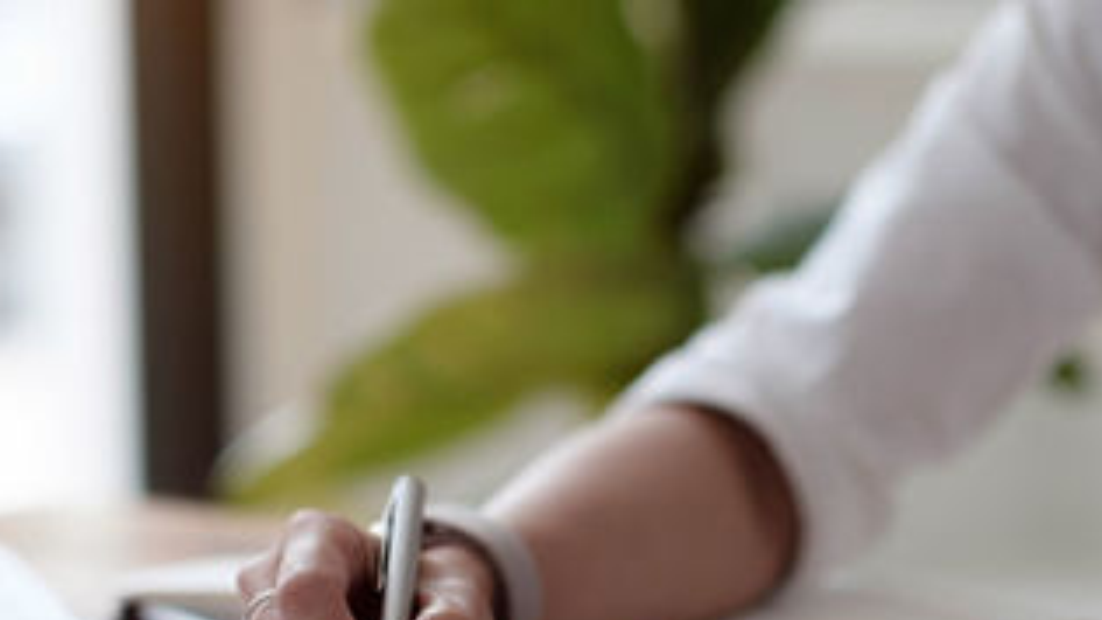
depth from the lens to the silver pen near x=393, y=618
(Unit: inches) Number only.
44.2

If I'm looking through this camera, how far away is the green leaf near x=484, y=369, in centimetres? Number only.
221.3

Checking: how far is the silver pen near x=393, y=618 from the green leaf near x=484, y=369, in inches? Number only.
43.2

